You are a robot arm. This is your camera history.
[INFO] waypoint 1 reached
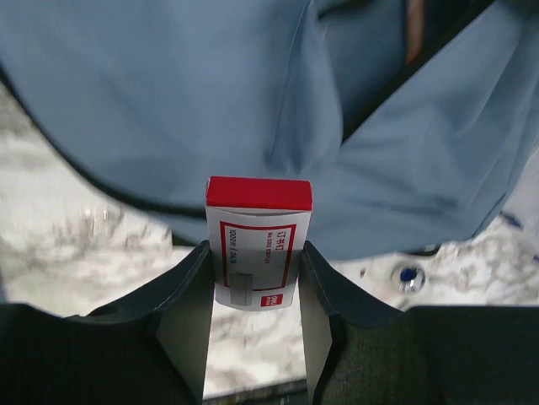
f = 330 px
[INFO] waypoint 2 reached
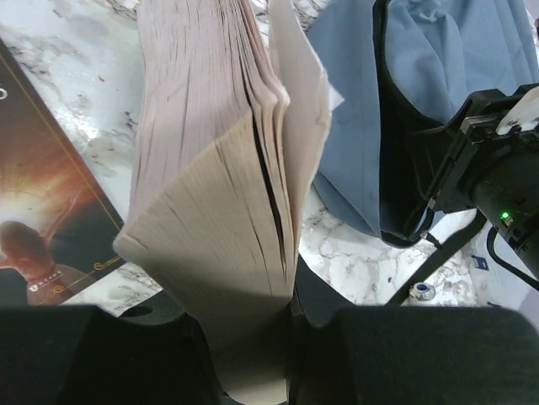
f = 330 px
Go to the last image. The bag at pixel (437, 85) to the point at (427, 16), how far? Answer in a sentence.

It's about 0.101 meters.

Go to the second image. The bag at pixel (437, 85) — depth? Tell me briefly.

Looks like 0.355 meters.

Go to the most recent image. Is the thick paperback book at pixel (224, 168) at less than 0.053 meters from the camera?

no

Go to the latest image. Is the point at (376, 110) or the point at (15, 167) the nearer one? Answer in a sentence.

It's the point at (15, 167).

